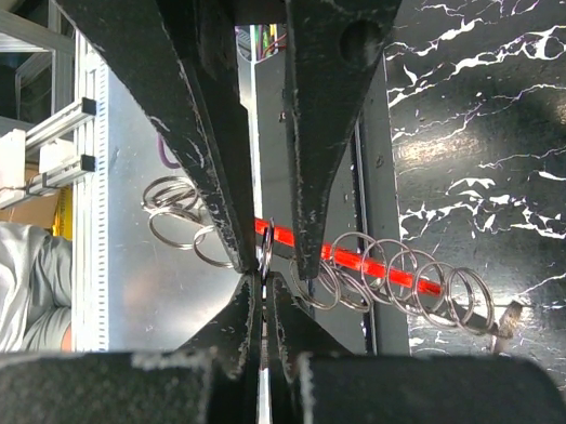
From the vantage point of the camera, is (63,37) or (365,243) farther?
(63,37)

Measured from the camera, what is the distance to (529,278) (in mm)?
334

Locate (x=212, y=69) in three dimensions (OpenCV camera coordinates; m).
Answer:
(-0.015, -0.031, 0.093)

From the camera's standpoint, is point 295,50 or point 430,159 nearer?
point 295,50

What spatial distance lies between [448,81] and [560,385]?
26.3cm

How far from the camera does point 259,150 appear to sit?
513mm

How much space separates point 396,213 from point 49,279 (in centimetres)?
89.6

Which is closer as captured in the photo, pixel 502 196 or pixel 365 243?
pixel 502 196

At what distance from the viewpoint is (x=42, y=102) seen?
7.813 ft

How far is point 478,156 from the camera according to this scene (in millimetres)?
365

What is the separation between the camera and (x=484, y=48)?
1.216 ft

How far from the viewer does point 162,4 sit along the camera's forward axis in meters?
0.070

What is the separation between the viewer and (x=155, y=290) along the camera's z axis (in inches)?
24.23

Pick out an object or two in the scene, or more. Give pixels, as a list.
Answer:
- thin metal keyring (267, 249)

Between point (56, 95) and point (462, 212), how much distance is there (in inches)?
92.58

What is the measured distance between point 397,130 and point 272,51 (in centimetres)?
19.8

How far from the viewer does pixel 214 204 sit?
4.29 inches

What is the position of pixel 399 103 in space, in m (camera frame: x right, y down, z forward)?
(0.112, -0.104, 0.413)
